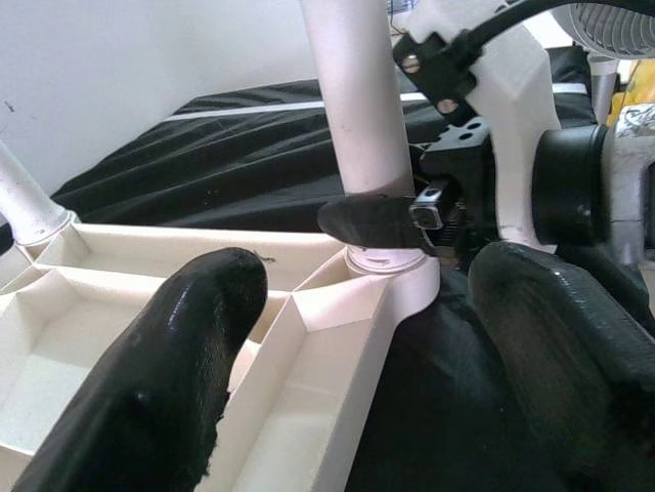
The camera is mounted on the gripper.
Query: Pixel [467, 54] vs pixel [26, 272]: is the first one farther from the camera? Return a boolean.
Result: False
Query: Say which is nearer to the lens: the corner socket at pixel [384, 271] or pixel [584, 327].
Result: Pixel [584, 327]
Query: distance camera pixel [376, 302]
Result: 0.23m
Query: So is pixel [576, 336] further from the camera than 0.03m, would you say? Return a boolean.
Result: True
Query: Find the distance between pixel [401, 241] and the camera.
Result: 0.19m
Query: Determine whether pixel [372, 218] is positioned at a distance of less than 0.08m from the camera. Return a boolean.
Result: False
